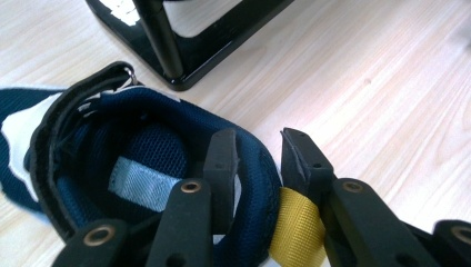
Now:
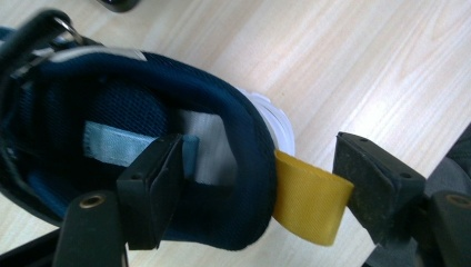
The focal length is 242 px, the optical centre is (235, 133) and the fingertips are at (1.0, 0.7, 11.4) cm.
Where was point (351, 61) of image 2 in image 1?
[381, 144]
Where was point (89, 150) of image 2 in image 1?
[113, 184]
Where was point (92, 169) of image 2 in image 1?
[110, 204]
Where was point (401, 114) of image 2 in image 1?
[447, 203]
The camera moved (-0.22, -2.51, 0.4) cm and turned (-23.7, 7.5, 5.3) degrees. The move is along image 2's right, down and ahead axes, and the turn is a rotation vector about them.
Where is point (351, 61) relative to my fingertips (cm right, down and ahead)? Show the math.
Same point in image 1: (381, 144)
Lens distortion: small
With the camera's turn undone = (381, 144) rotated by (23.7, -7.5, -5.3) degrees = (346, 30)
Shift in y = 30 - 61 = -31 px
Pixels from centre = 30 - 133 = -103 px
Depth = (focal length · move down - pixels from centre · move ahead) / shift = (242 · (-2.51) - (-103) · 0.4) / (-31) = (-607.42 - (-41.2)) / (-31) = -566.22 / (-31) = 18.3 cm
Right of the camera = (x - centre x) · depth / focal length = (351 - 235) · 18.3 / 242 = 8.8 cm
Down from the camera = (y - centre y) · depth / focal length = (61 - 133) · 18.3 / 242 = -5.4 cm
From the fingertips = (right, down, depth) - fingertips = (8.8, -5.4, 18.3) - (1.0, 0.7, 11.4) = (7.8, -6.1, 6.9) cm
Between the fingers? no
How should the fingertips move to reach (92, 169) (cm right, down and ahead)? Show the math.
Same point in image 1: (110, 204)
Lens distortion: small
With the camera's turn undone = (110, 204) rotated by (23.7, -7.5, -5.3) degrees = (76, 116)
Shift in y = 116 - 169 = -53 px
Pixels from centre = 116 - 133 = -17 px
Depth = (focal length · move down - pixels from centre · move ahead) / shift = (242 · (-2.51) - (-17) · 0.4) / (-53) = (-607.42 - (-6.8)) / (-53) = -600.62 / (-53) = 11.3 cm
Right of the camera = (x - centre x) · depth / focal length = (92 - 235) · 11.3 / 242 = -6.7 cm
Down from the camera = (y - centre y) · depth / focal length = (169 - 133) · 11.3 / 242 = 1.7 cm
From the fingertips = (right, down, depth) - fingertips = (-6.7, 1.7, 11.3) - (1.0, 0.7, 11.4) = (-7.7, 1.0, -0.1) cm
Between the fingers? no
